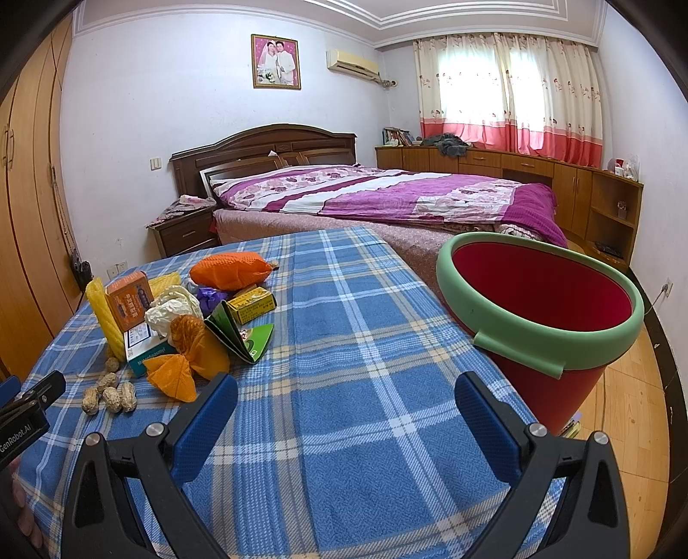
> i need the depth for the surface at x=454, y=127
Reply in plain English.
Approximately 2.659 m.
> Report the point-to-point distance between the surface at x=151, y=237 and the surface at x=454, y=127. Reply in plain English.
About 3.528 m, straight-line.
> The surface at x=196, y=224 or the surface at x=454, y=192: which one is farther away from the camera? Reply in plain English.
The farther one is the surface at x=196, y=224.
